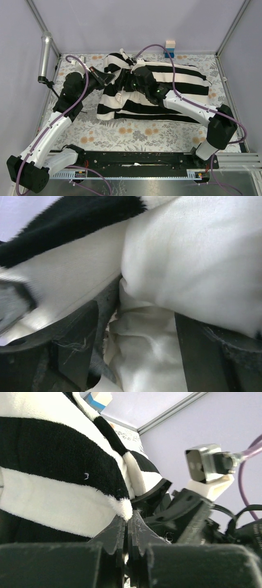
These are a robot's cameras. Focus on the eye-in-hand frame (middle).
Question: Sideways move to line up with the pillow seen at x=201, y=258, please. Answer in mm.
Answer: That's 28mm to the right.

